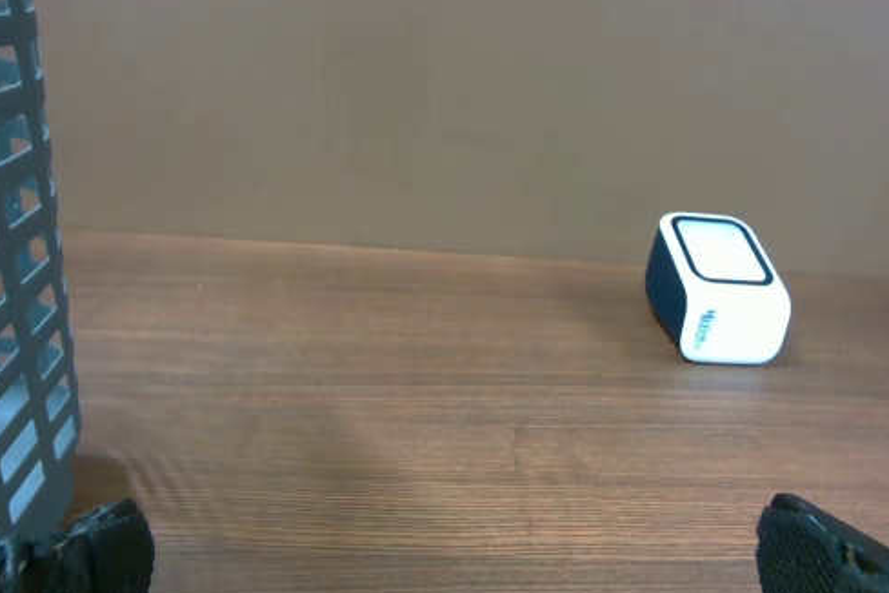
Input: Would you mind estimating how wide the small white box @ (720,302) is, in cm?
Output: 11.2 centimetres
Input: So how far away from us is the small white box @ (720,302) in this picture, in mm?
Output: 460 millimetres
